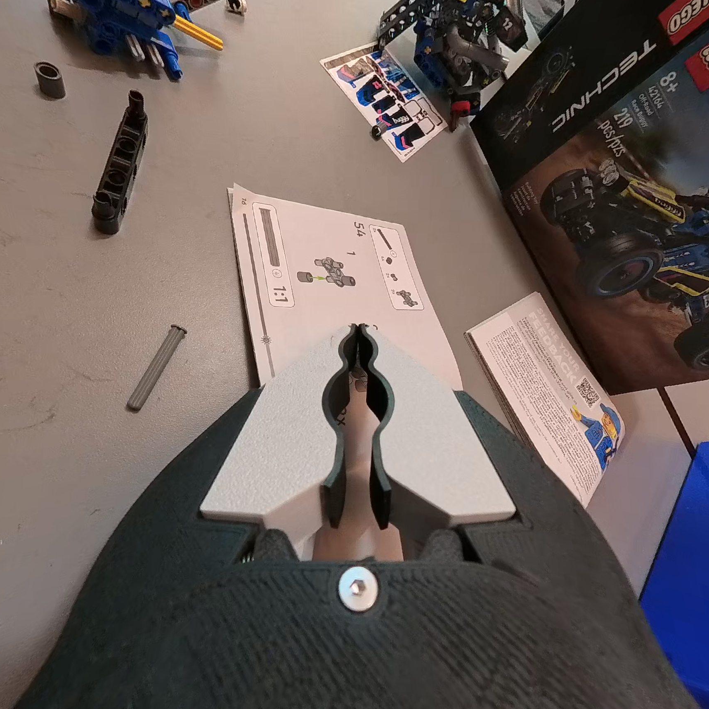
- the surface at column 95, row 455 depth estimate: 10.3 cm.
- viewer distance to the sub-assembly at column 120, row 3: 13.0 cm.
- the larger partial build at column 455, row 25 depth: 23.3 cm.
- the sticker sheet at column 384, row 102 → the larger partial build at column 455, row 25 length: 7.3 cm.
- the sticker sheet at column 384, row 102 camera range: 23.4 cm.
